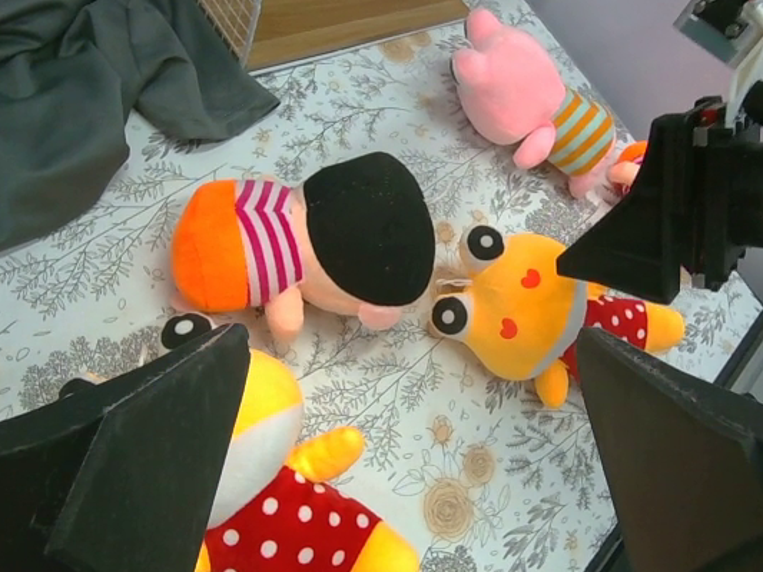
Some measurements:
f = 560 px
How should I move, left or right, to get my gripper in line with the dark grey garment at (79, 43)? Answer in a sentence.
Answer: To bring the tool in line with the dark grey garment at (79, 43), nudge it left.
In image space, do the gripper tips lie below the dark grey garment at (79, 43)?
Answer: Yep.
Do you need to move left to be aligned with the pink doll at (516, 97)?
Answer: nope
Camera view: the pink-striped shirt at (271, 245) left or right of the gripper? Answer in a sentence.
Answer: From the hand's current position, the pink-striped shirt at (271, 245) is to the left.
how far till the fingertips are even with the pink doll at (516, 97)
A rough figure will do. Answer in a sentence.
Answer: The approach depth from the fingertips to the pink doll at (516, 97) is about 15 inches.
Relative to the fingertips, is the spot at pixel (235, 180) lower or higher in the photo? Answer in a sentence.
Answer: The spot at pixel (235, 180) is higher in the photo.
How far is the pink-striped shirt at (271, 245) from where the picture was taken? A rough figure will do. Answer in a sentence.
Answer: The camera sees the pink-striped shirt at (271, 245) at a depth of 13 inches.
